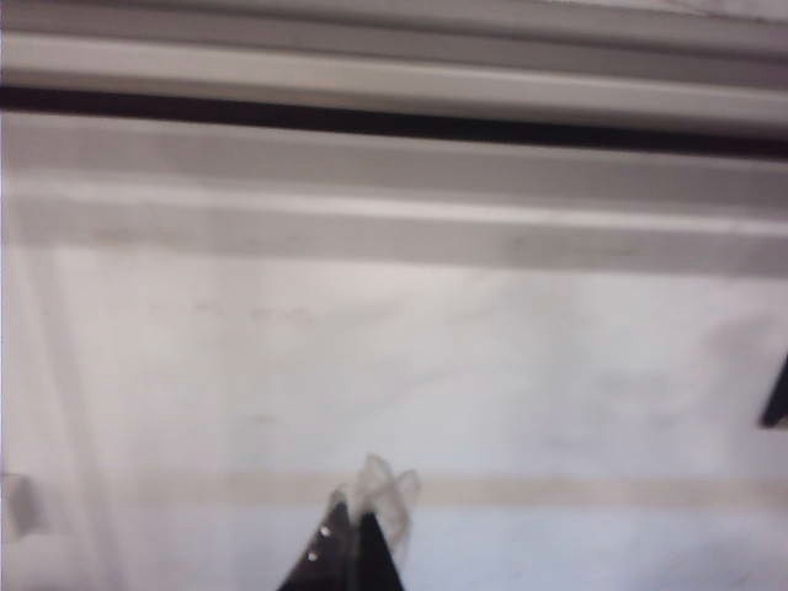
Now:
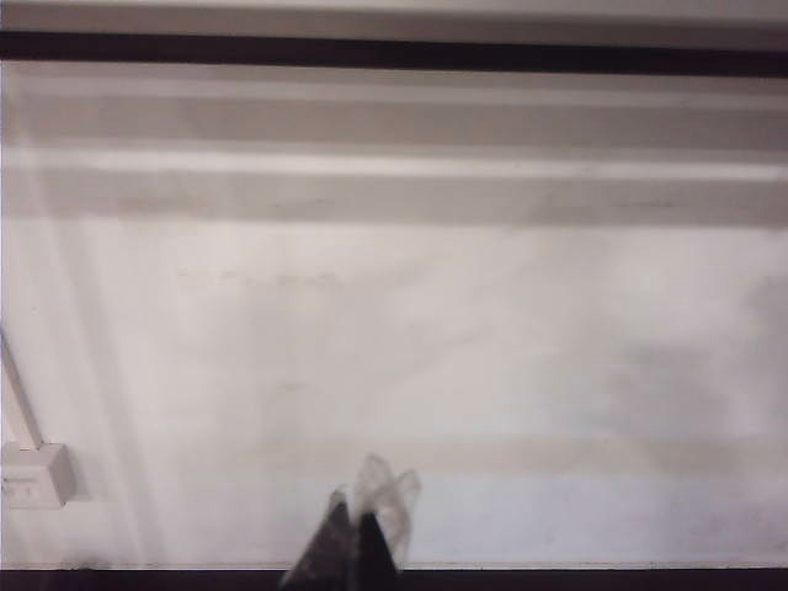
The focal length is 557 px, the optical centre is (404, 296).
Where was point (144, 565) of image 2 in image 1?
out of view
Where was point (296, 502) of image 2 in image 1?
[261, 537]
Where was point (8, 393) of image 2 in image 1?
out of view
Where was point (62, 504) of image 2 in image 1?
[21, 536]
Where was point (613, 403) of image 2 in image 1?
[578, 440]
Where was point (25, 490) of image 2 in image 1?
out of view
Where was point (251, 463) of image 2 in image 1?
[217, 497]
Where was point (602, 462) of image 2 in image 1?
[567, 498]
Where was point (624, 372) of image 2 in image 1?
[588, 410]
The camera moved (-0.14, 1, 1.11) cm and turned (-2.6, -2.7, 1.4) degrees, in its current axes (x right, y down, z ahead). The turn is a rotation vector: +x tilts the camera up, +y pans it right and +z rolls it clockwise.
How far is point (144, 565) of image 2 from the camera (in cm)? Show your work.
Match in image 1: out of view, so can't triangulate
Estimated depth ≈ 64.9 cm
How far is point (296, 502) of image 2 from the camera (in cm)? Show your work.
Match in image 1: (261, 537)
Lens distortion: small
Corrected for the turn = (261, 537) rotated by (2.6, 2.7, -1.4) degrees = (296, 508)
Parallax in y = 508 - 502 = 6 px, too small to triangulate
Estimated depth ≈ 61.9 cm
